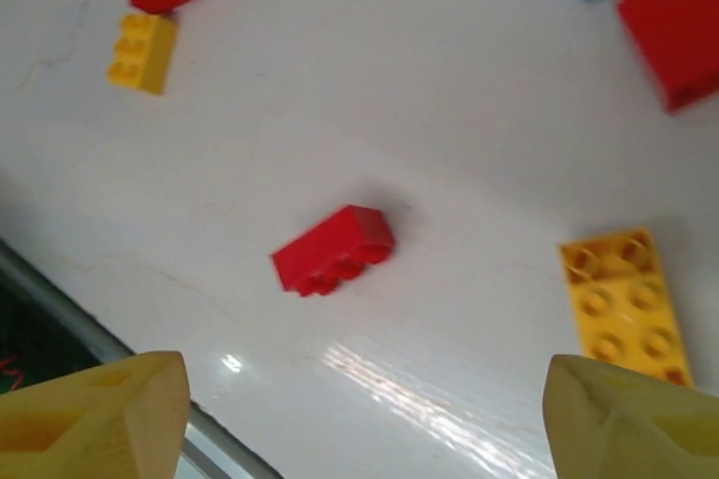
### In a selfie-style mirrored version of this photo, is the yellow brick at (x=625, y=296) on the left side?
Yes

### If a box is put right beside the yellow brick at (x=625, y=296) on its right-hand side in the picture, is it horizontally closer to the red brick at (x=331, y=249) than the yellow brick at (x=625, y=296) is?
No

